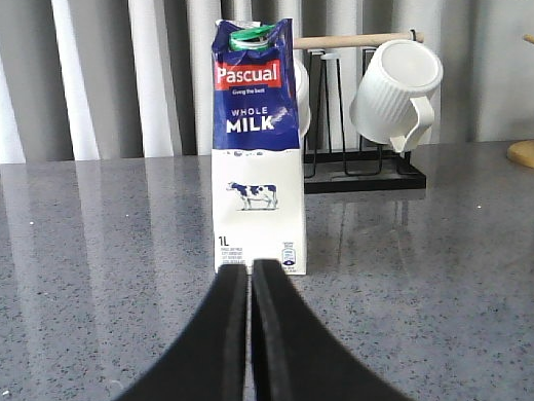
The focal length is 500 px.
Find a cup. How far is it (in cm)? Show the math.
Pixel: (390, 112)
Edges: (378, 142), (421, 46)
Apparent size = sqrt((421 - 378)^2 + (142 - 46)^2) = 105 px
True size: about 11.6 cm
Distance from the camera = focal length * true size / apparent size = 500 * 11.6 / 105 = 55.2 cm
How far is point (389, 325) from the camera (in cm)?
33.8
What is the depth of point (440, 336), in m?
0.325
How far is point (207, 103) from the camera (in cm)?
75.2
